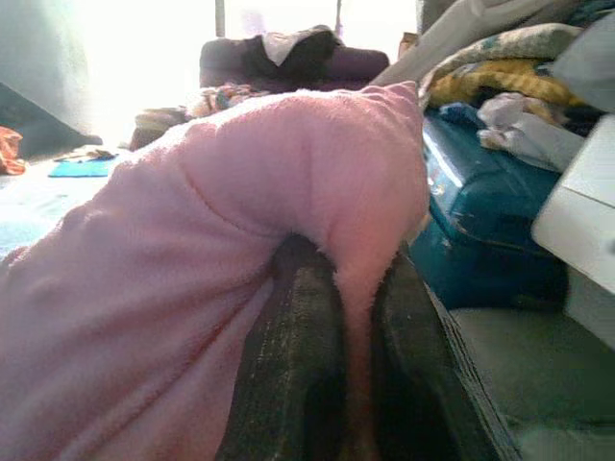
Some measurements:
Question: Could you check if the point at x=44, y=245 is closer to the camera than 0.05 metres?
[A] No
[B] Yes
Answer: [A] No

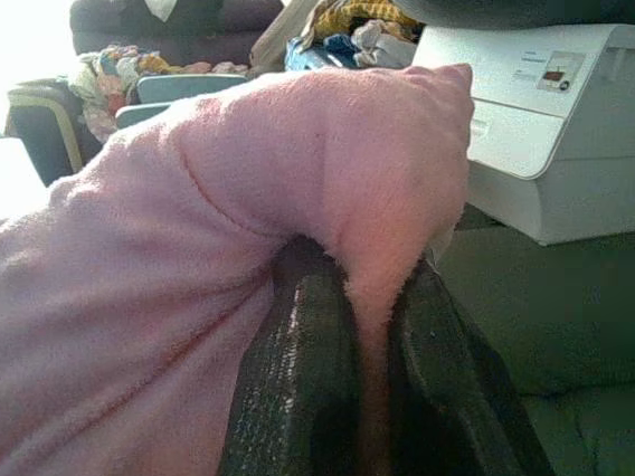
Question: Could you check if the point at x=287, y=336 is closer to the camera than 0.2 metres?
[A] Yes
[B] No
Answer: [A] Yes

